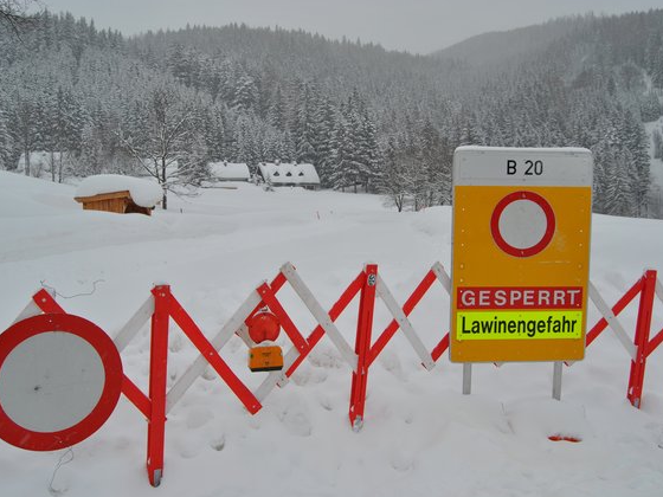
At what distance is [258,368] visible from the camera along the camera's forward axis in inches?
138

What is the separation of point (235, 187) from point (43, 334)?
229 ft

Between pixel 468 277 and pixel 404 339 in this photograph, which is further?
pixel 404 339

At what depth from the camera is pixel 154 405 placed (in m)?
3.09

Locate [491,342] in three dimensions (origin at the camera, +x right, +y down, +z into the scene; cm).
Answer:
(129, 76, 400)

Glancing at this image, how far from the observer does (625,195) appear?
233 ft

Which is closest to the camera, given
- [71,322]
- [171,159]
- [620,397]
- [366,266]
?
[71,322]

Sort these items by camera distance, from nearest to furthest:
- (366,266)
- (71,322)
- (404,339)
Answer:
1. (71,322)
2. (366,266)
3. (404,339)

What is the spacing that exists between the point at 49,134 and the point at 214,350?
8588 centimetres

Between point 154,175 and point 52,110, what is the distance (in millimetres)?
59371

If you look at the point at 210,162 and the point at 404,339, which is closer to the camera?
the point at 404,339

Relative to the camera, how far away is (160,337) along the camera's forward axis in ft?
10.0

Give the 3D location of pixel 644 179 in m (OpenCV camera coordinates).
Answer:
(50.08, -11.09, 79.96)

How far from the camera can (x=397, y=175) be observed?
5445 centimetres

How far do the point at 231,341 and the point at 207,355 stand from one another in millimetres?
1950

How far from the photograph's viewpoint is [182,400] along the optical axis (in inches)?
158

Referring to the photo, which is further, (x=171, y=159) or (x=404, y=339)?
(x=171, y=159)

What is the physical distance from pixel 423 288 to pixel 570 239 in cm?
123

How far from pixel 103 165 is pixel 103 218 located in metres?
55.0

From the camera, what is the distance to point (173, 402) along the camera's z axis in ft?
10.7

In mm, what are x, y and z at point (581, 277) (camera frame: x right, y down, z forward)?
(2021, 234, 4020)

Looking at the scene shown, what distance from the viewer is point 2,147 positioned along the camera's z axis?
210 ft

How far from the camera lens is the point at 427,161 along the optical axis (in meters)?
57.4
